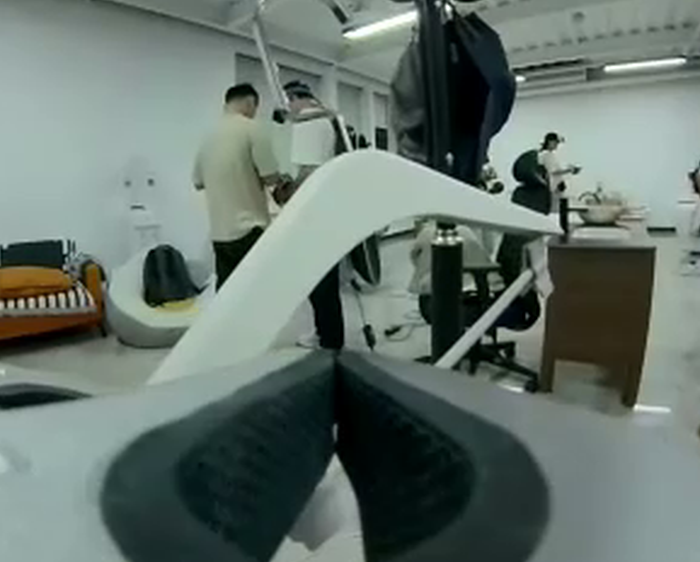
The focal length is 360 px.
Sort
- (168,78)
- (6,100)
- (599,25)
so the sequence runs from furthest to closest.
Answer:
(599,25)
(168,78)
(6,100)

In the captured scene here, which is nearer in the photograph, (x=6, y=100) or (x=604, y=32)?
(x=6, y=100)

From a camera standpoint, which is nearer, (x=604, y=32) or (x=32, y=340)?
(x=32, y=340)

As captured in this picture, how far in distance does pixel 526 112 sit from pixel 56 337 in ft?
19.760

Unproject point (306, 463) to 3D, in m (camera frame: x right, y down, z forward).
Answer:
(-0.012, 0.053, 0.107)

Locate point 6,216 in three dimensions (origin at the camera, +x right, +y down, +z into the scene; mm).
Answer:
(-2681, -313, 2210)

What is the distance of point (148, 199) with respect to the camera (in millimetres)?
2999

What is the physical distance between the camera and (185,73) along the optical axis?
3004 mm

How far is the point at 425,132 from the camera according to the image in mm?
559

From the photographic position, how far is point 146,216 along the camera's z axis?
9.538 ft

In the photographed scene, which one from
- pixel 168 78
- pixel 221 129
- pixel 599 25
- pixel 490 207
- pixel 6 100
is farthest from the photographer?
pixel 599 25

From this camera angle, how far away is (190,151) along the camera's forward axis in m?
3.206

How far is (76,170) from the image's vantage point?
2520 millimetres

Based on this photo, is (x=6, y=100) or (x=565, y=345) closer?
(x=565, y=345)

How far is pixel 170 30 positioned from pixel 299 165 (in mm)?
2574

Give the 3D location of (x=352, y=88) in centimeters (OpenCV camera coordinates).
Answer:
(4.8, -265.9, 461.4)

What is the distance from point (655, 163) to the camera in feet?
13.202

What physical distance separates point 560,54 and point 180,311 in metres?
5.485

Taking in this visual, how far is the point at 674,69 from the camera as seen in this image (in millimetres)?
3467

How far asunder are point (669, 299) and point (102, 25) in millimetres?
5525

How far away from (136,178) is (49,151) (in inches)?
30.66

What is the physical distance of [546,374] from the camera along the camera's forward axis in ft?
6.008

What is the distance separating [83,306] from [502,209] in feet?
9.166
